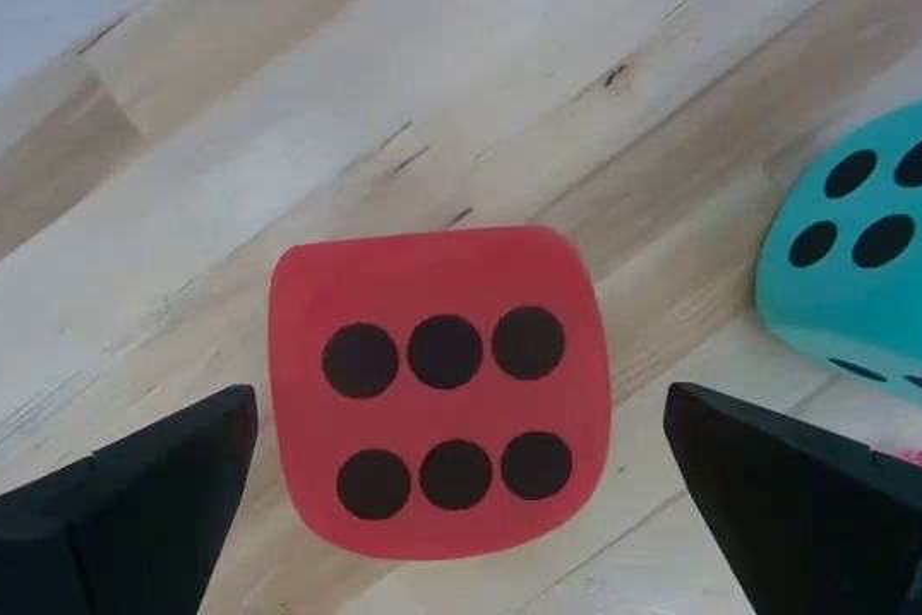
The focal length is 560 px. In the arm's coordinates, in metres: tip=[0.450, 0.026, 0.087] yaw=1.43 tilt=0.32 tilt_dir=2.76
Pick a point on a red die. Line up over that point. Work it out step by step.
Red die: at (437, 391)
Where the gripper would land: (458, 395)
Error right in the picture ≈ -0.004 m
Error up in the picture ≈ 0.001 m
Picture right, in the arm's axes = (cos(yaw), sin(yaw)) = (cos(1.43), sin(1.43)) = (0.140, 0.990)
Picture up, in the arm's axes = (-sin(yaw), cos(yaw)) = (-0.990, 0.140)
Move = error right × picture right + error up × picture up = -0.004 × (0.140, 0.990) + 0.001 × (-0.990, 0.140) = (-0.002, -0.004) m
New position = tip + move = (0.450, 0.026) + (-0.002, -0.004) = (0.448, 0.022) m
Distance to move = √((-0.002)² + (-0.004)²) = 0.004 m
Already lined up (within 0.02 m)? 0.004 < 0.02, so yes
